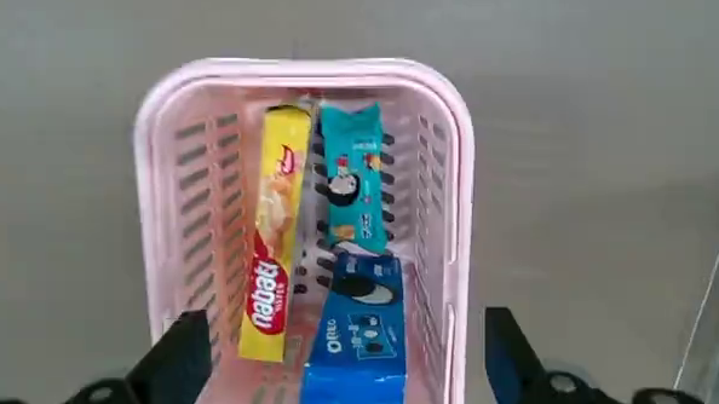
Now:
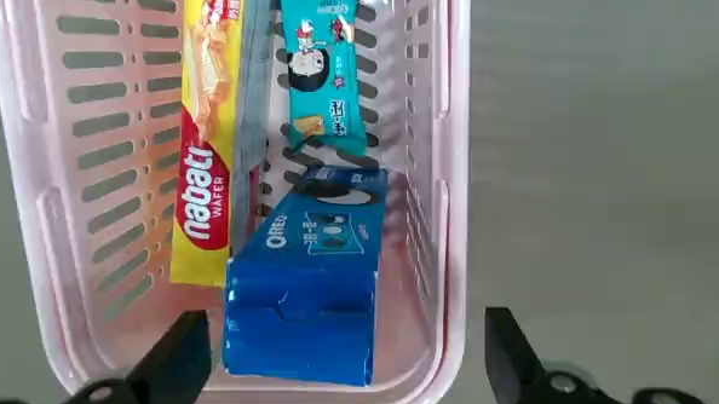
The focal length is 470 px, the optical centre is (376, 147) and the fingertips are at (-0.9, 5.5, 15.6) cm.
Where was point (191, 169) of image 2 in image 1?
[260, 277]
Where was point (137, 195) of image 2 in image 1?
[214, 292]
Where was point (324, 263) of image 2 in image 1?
[370, 367]
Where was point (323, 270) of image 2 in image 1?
[370, 374]
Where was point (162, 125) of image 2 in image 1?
[229, 232]
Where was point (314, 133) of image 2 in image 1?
[346, 237]
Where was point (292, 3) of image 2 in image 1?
[332, 137]
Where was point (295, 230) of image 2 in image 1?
[345, 334]
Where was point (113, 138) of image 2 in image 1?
[203, 255]
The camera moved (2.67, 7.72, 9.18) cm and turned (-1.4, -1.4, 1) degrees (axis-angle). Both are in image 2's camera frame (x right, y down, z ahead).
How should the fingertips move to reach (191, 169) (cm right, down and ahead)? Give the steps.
In image 1: (260, 277)
Lens distortion: small
With the camera's turn undone = (260, 277) rotated by (1.4, 1.4, -1) degrees = (275, 266)
Disparity in y = 266 - 169 = 97 px
Pixels from centre = 266 - 147 = 119 px
Depth = (focal length * move down - pixels from centre * move ahead) / disparity = (470 * 7.72 - 119 * 9.18) / 97 = (3628.4 - 1092.42) / 97 = 2535.98 / 97 = 26.1 cm
Right of the camera = (x - centre x) * depth / focal length = (191 - 376) * 26.1 / 470 = -10.3 cm
Down from the camera = (y - centre y) * depth / focal length = (169 - 147) * 26.1 / 470 = 1.2 cm
Offset = (right, down, depth) - fingertips = (-10.3, 1.2, 26.1) - (-0.9, 5.5, 15.6) = (-9.4, -4.3, 10.5) cm
Between the fingers? no
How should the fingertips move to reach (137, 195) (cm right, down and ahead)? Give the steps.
In image 1: (214, 292)
Lens distortion: small
With the camera's turn undone = (214, 292) rotated by (1.4, 1.4, -1) degrees = (230, 281)
Disparity in x = 230 - 137 = 93 px
Pixels from centre = 230 - 376 = -146 px
Depth = (focal length * move right - pixels from centre * move ahead) / disparity = (470 * 2.67 - (-146) * 9.18) / 93 = (1254.9 - (-1340.28)) / 93 = 2595.18 / 93 = 27.9 cm
Right of the camera ≈ -14.4 cm
Down from the camera ≈ 2.9 cm
Offset = (right, down, depth) - fingertips = (-14.4, 2.9, 27.9) - (-0.9, 5.5, 15.6) = (-13.5, -2.6, 12.3) cm
Between the fingers? no
